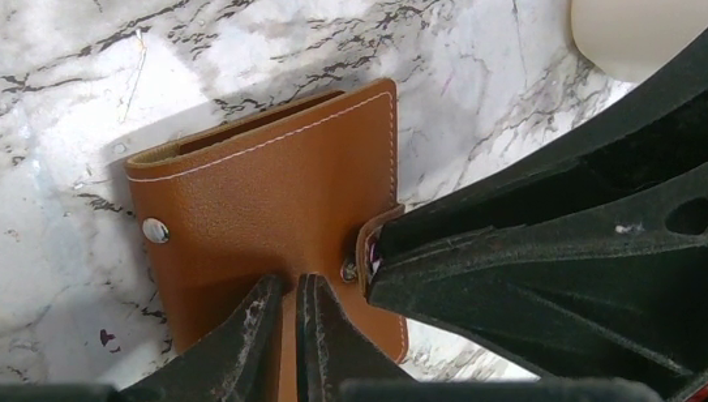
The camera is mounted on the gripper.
Q1. dist the spot at x=252, y=366 to the spot at x=501, y=142?
A. 89 millimetres
B. 192 millimetres
A1. B.

Q2. Compared with the spot at x=437, y=362, is the spot at x=320, y=120 closer to the camera?
A. No
B. Yes
A2. B.

Q3. Which one is deeper in the image, the spot at x=252, y=366 or the spot at x=149, y=61?
A. the spot at x=252, y=366
B. the spot at x=149, y=61
A3. B.

Q4. How much distance separates the camera from the spot at x=194, y=172?
A. 71 millimetres
B. 124 millimetres
C. 217 millimetres
A4. B.

Q5. Distance from camera: which is greater, the spot at x=131, y=28 or the spot at x=501, y=142?
A. the spot at x=131, y=28
B. the spot at x=501, y=142
A5. B.

